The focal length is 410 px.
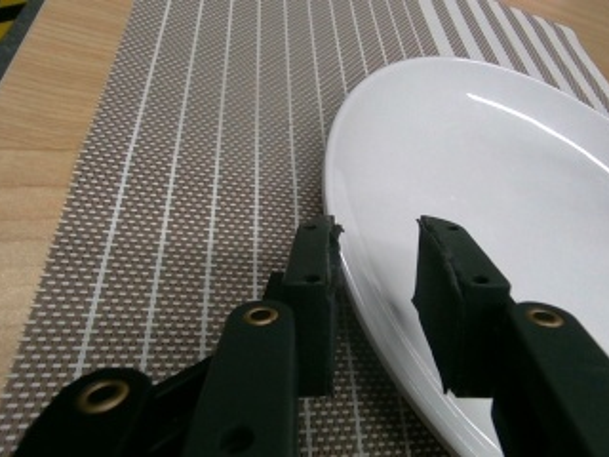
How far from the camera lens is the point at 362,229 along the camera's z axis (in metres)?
0.161

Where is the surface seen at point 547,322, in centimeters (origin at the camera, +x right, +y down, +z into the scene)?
(4.1, 1.6, 6.6)

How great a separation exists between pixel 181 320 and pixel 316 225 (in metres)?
0.061

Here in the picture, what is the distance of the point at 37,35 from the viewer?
0.184m

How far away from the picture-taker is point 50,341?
0.400 feet

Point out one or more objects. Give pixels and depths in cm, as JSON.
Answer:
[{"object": "plate", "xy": [522, 191], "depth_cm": 22.6}]

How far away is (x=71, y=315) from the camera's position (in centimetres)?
12.7

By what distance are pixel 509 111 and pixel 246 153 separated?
17.5cm

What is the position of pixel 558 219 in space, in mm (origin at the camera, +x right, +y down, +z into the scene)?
(144, -5, 222)

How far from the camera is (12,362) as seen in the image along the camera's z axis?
4.55 inches

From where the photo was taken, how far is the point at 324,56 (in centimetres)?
25.7

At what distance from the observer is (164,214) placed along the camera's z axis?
0.513ft

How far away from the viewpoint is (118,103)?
178 millimetres

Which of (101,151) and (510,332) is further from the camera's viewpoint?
(101,151)

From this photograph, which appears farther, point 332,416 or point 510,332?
point 332,416

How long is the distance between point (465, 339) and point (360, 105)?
0.137 metres

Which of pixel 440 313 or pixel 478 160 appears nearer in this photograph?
pixel 440 313
